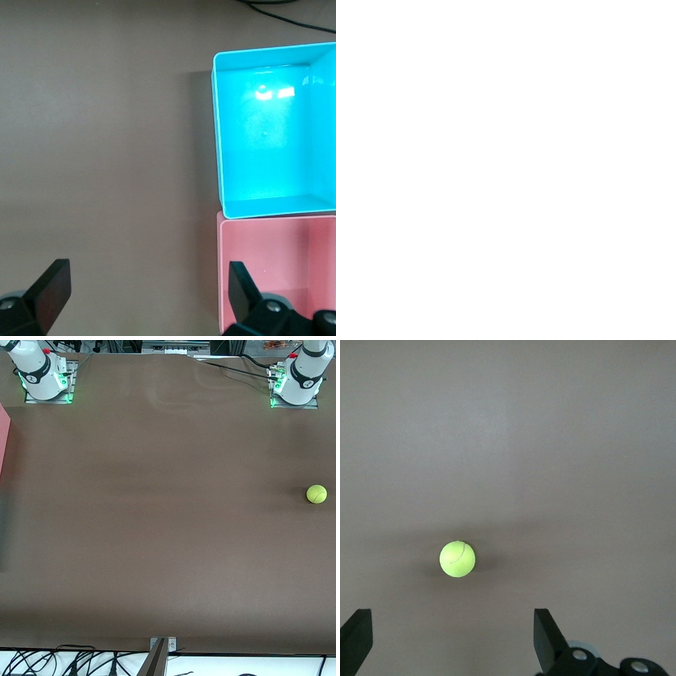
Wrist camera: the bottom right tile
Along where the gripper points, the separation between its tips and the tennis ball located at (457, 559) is three hundred forty-two millimetres.
